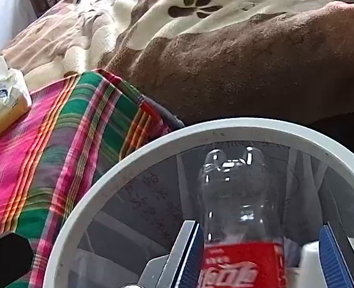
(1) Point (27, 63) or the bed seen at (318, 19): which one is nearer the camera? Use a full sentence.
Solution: In the comparison between point (27, 63) and the bed seen at (318, 19), the closer to the camera is the bed seen at (318, 19).
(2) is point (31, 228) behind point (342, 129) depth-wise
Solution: no
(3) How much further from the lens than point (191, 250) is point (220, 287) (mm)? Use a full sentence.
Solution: The additional distance from the camera to point (220, 287), beyond point (191, 250), is 85mm.
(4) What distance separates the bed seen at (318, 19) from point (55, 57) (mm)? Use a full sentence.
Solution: The direct distance between the bed seen at (318, 19) and point (55, 57) works out to 671mm.
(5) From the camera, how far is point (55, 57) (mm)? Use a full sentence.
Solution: From where the picture was taken, point (55, 57) is about 840mm away.
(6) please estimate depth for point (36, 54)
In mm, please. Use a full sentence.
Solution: In this image, the depth of point (36, 54) is roughly 909mm.
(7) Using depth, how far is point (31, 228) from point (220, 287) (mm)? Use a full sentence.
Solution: The distance from point (31, 228) to point (220, 287) is 176mm.
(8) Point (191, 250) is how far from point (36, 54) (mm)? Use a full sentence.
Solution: Taking depth into account, point (36, 54) and point (191, 250) are 965mm apart.
